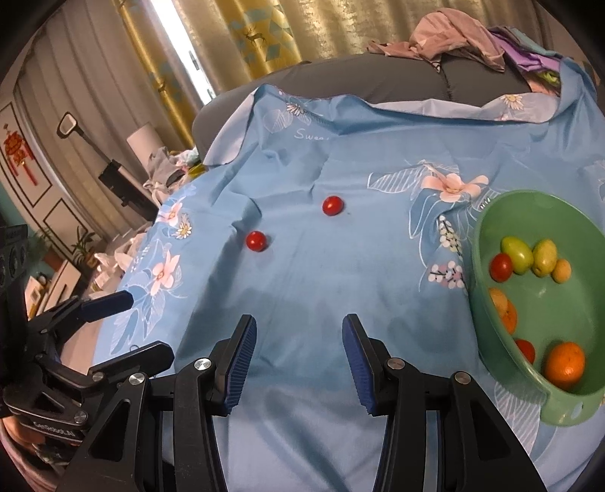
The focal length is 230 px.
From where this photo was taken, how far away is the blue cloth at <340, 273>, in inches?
10 inches
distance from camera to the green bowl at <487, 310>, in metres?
0.11 metres
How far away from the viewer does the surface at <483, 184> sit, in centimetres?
23 centimetres
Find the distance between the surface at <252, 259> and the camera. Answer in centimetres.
32 centimetres
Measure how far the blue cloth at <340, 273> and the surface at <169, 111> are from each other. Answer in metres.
1.25 metres
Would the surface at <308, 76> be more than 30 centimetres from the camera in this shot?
yes
